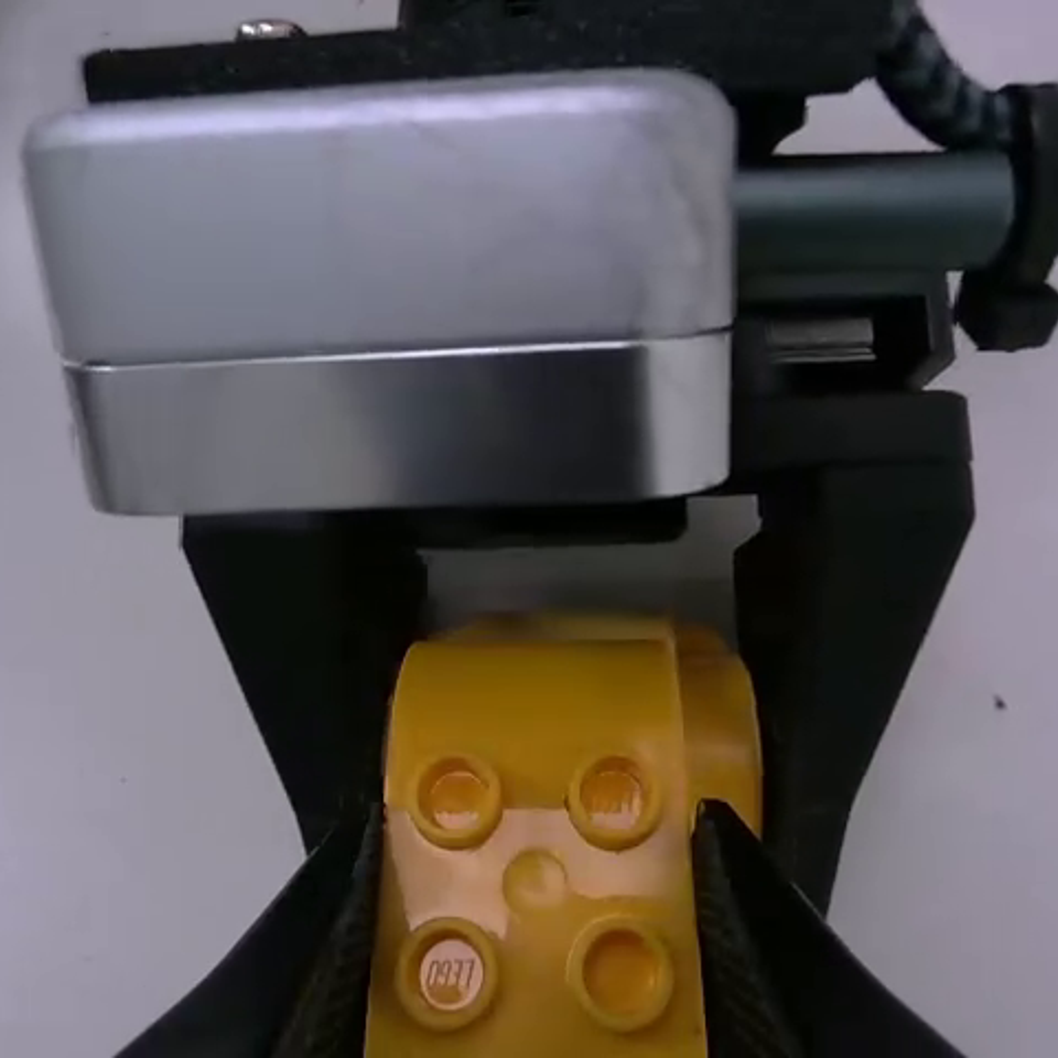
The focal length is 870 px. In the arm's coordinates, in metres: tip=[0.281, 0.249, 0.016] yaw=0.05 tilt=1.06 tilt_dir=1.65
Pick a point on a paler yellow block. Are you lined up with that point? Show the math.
Paler yellow block: at (560, 743)
Going straight down, the gripper lands at: (562, 945)
Gap right in the image ≈ 0.002 m
Gap up in the image ≈ 0.009 m
Image right, in the arm's axes = (cos(yaw), sin(yaw)) = (cos(0.05), sin(0.05)) = (0.999, 0.050)
Image up, in the arm's axes = (-sin(yaw), cos(yaw)) = (-0.050, 0.999)
Move = gap right · image right + gap up · image up = 0.002 · (0.999, 0.050) + 0.009 · (-0.050, 0.999) = (0.002, 0.009) m
Goal = tip + move = (0.281, 0.249) + (0.002, 0.009) = (0.283, 0.258) m
Length of the move = √(0.002² + 0.009²) = 0.009 m
Lined up (within 0.02 m)? 0.009 < 0.02, so yes
